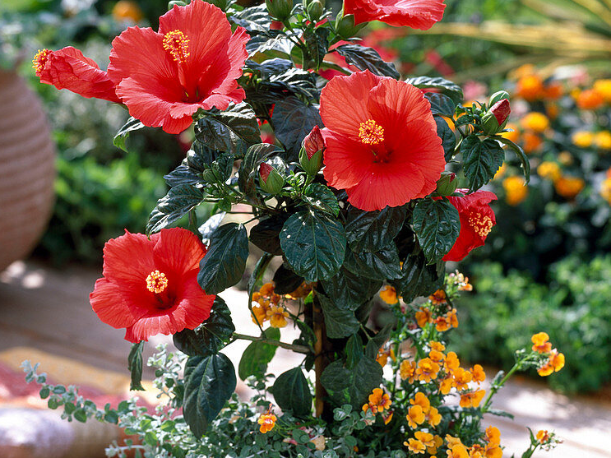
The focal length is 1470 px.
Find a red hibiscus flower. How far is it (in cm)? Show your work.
Position in the image: (378, 141)
Opposite edges: (348, 78), (407, 201)
Size in pixels = √((407 - 348)² + (201 - 78)²) = 136 px
True size ≈ 12.2 cm
Distance from the camera = focal length · true size / size in pixels = 1470 · 12.2 / 136 = 131.9 cm
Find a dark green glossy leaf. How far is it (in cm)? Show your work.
Position in the image: (206, 389)
Opposite edges: (193, 433), (217, 353)
Size in pixels = √((217 - 193)² + (433 - 353)²) = 84 px
True size ≈ 8.2 cm
Distance from the camera = focal length · true size / size in pixels = 1470 · 8.2 / 84 = 143.5 cm
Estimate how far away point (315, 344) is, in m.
1.52
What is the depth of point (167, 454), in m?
1.58
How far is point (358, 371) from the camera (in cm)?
146.1
